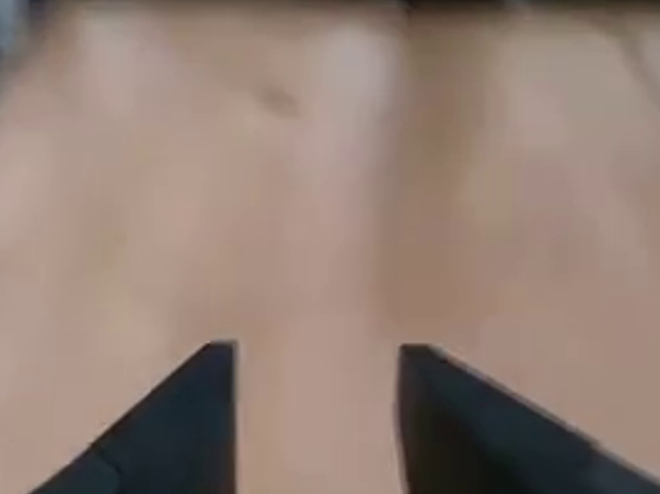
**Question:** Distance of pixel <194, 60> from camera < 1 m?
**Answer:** Yes

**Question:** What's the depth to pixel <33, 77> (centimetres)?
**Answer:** The depth is 57.6 cm.

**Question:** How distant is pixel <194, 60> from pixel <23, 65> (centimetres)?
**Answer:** Roughly 13.1 cm in a straight line.

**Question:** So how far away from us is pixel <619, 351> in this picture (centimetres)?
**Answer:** I'd estimate 38.6 cm.

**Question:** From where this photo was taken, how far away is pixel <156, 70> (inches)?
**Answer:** Estimated at 23.5 in.

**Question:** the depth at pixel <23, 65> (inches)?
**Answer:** Roughly 23.4 in from the viewpoint.

